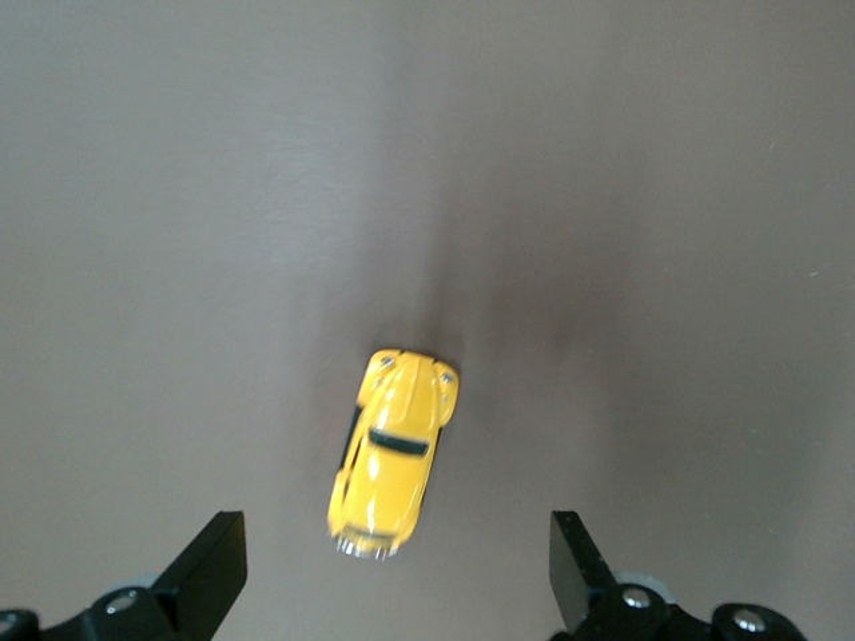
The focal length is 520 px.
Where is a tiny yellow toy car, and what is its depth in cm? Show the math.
Location: (408, 390)
Edge pixels: (354, 556), (421, 354)
Apparent size = sqrt((421 - 354)^2 + (556 - 354)^2) = 213 px
Actual size: about 10.6 cm
Depth = focal length * actual size / apparent size = 520 * 10.6 / 213 = 25.9 cm
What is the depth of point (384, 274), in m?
0.26
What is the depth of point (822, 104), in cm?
26.0
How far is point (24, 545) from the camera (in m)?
0.27
